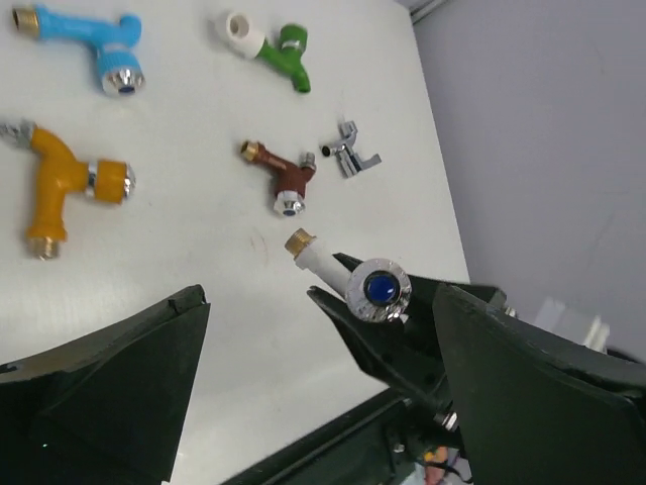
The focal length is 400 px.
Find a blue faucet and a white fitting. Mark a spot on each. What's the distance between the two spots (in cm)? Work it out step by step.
Blue faucet: pixel (113, 40), depth ≈ 36.5 cm
White fitting: pixel (234, 27), depth ≈ 45.8 cm
Offset in the image plane ≈ 11.2 cm
Depth offset = 45.8 - 36.5 = 9.3 cm
Straight-line distance = sqrt(offset in the image plane^2 + depth offset^2) = sqrt(11.2^2 + 9.3^2) = 14.6 cm
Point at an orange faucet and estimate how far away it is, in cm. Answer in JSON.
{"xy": [106, 181], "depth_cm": 33.2}
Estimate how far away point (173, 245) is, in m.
0.397
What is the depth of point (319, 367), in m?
0.497
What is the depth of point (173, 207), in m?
0.404
